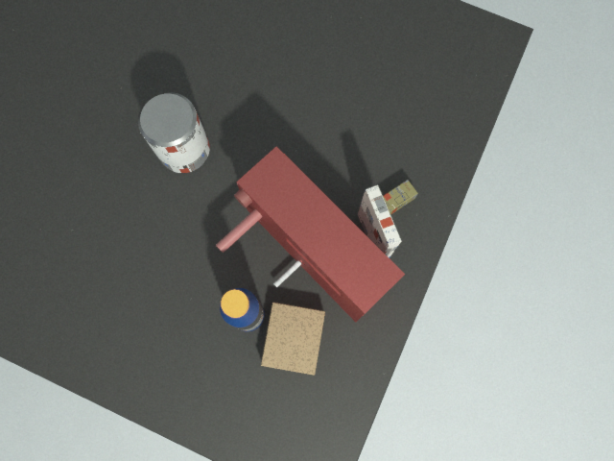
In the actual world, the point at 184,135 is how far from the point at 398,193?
293 mm

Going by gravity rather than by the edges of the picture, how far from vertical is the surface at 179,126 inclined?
90 degrees

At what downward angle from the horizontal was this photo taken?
77 degrees

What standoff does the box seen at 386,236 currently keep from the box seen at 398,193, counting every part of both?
10 mm

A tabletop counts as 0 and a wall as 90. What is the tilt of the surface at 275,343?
0 degrees

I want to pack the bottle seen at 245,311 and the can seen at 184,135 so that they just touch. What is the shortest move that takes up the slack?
194 mm

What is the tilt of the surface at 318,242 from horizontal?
0 degrees

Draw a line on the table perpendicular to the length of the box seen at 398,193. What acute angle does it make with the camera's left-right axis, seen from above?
57 degrees

